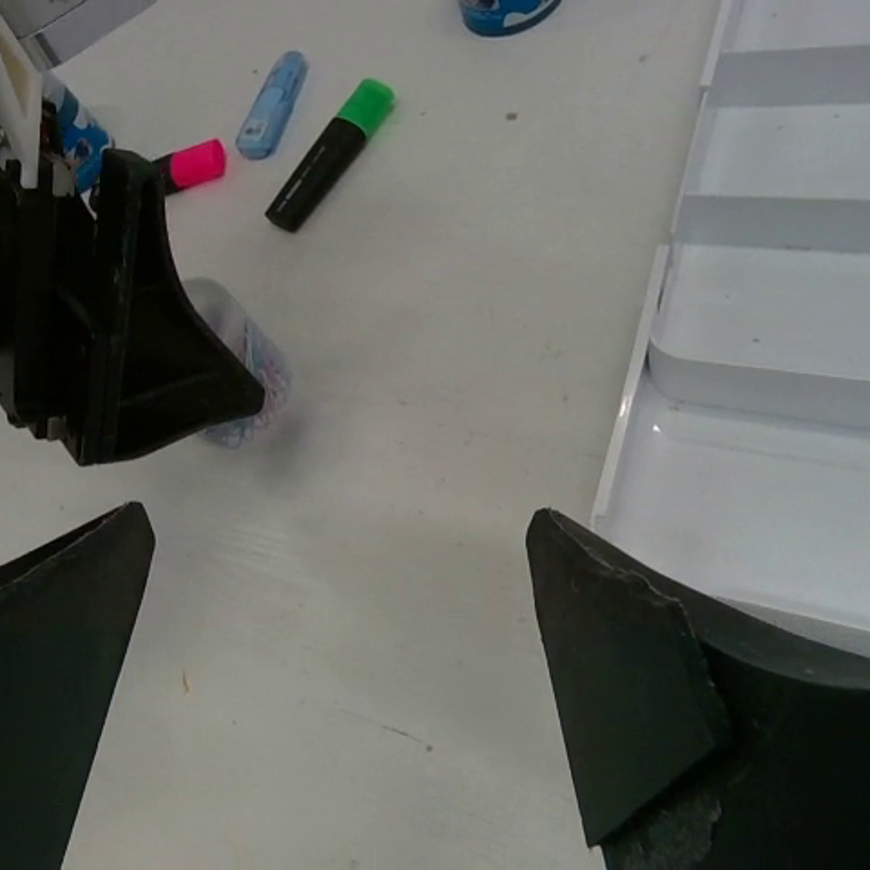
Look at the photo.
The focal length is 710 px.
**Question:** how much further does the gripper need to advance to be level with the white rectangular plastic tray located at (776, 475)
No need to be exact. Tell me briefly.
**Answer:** Roughly 81 mm ahead of the tips.

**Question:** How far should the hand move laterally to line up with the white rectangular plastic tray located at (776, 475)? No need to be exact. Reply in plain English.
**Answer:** Roughly 162 mm right for the white rectangular plastic tray located at (776, 475).

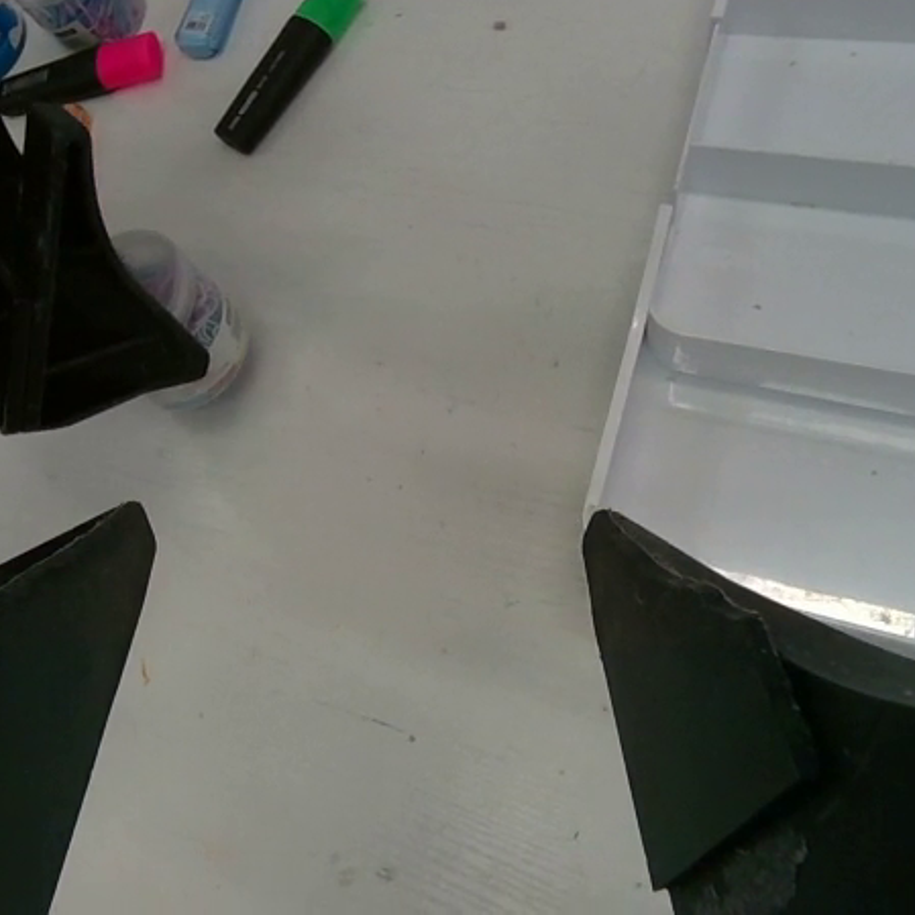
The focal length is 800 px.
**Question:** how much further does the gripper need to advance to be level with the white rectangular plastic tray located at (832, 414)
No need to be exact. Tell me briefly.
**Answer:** Roughly 110 mm ahead of the tips.

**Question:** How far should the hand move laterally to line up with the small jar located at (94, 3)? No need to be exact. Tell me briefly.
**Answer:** Roughly 164 mm left for the small jar located at (94, 3).

